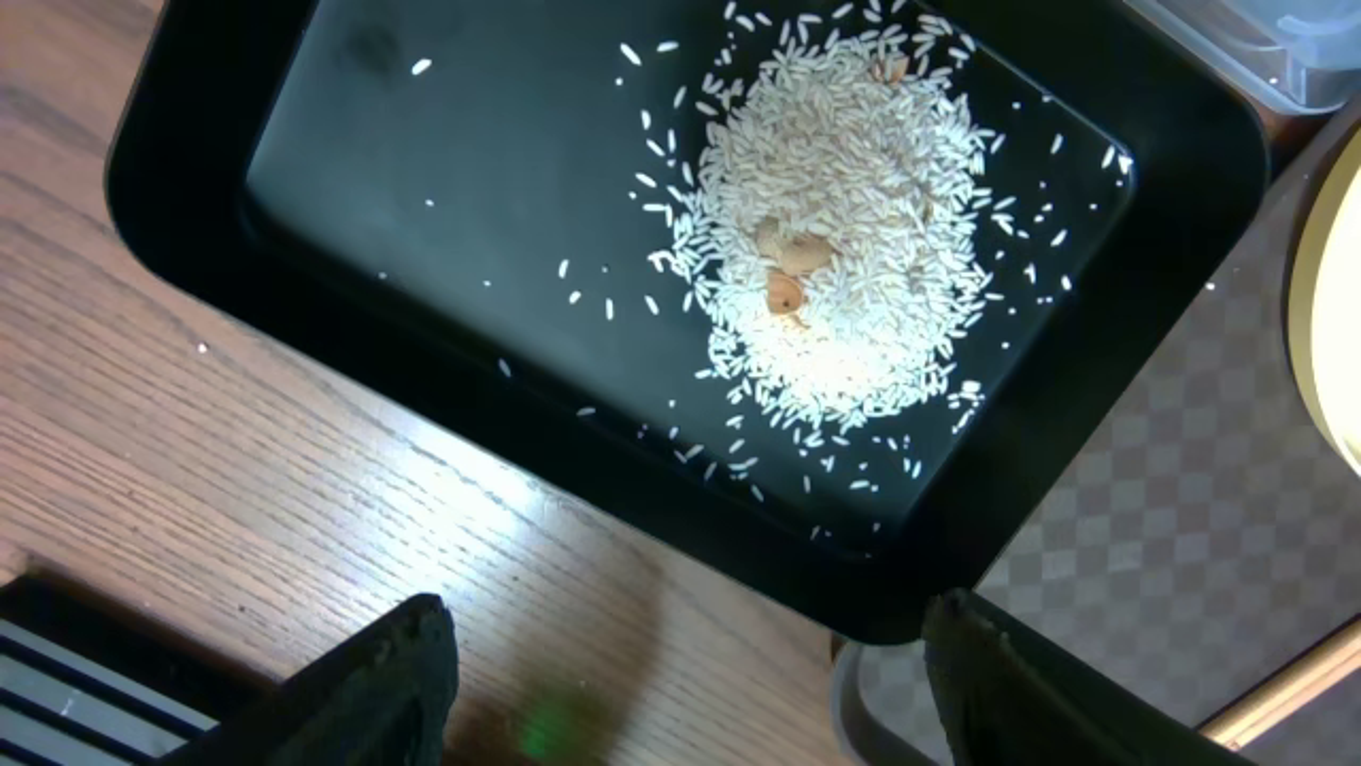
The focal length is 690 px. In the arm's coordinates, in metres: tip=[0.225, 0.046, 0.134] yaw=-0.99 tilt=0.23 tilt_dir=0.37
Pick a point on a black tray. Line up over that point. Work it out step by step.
Black tray: at (426, 213)
Where the gripper would land: (663, 386)
Gap right in the picture ≈ -0.074 m
Gap up in the picture ≈ 0.056 m
Picture right, in the arm's axes = (cos(yaw), sin(yaw)) = (cos(-0.99), sin(-0.99)) = (0.549, -0.836)
Picture up, in the arm's axes = (-sin(yaw), cos(yaw)) = (0.836, 0.549)
Move = gap right * picture right + gap up * picture up = -0.074 * (0.549, -0.836) + 0.056 * (0.836, 0.549) = (0.006, 0.093) m
Goal = tip + move = (0.225, 0.046) + (0.006, 0.093) = (0.231, 0.139) m
Length of the move = sqrt(0.006^2 + 0.093^2) = 0.093 m
Lined up before moving (within 0.02 m)? 0.093 >= 0.02, so no
